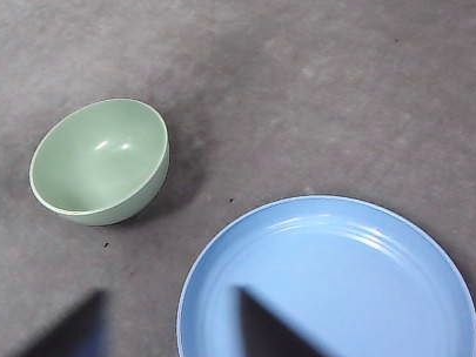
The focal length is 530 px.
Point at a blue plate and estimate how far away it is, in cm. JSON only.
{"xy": [355, 277], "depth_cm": 40.3}
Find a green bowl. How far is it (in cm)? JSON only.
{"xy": [100, 166], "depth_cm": 54.9}
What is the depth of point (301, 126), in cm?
50.8
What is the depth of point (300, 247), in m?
0.42
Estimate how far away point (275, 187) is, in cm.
47.5
